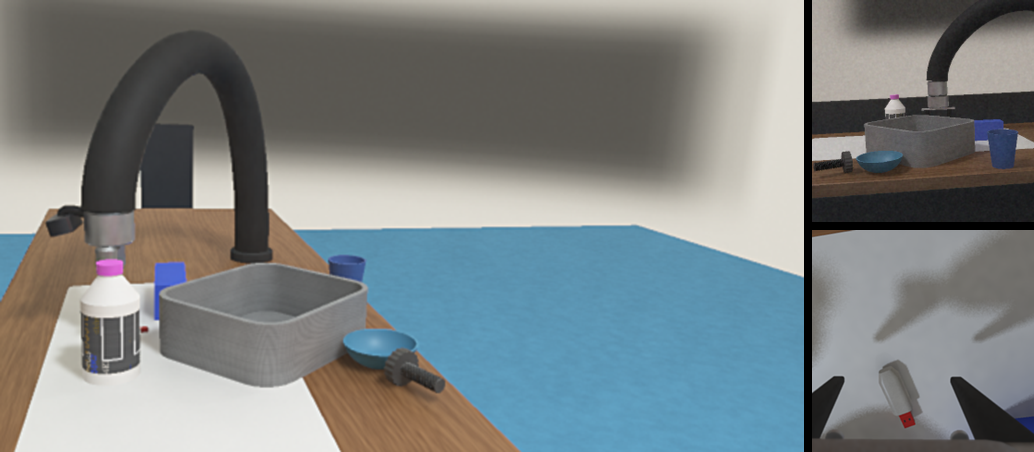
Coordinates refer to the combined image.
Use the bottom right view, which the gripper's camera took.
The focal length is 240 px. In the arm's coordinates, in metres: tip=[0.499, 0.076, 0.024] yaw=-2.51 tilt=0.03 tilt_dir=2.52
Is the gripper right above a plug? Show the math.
Plug: pixel (896, 395)
Going straight down, the gripper lands at: (897, 359)
Gap right in the image ~ 0.000 m
Gap up in the image ~ -0.021 m
Image right, in the arm's axes = (cos(yaw), sin(yaw)) = (cos(-2.51), sin(-2.51)) = (-0.807, -0.590)
Image up, in the arm's axes = (-sin(yaw), cos(yaw)) = (0.590, -0.807)
Move = gap right * image right + gap up * image up = 0.000 * (-0.807, -0.590) + (-0.021) * (0.590, -0.807) = (-0.012, 0.017) m
New position = tip + move = (0.499, 0.076) + (-0.012, 0.017) = (0.487, 0.093) m
Length of the move = sqrt((-0.012)**2 + 0.017**2) = 0.021 m
Lined up (within 0.02 m)? 0.021 >= 0.02, so no
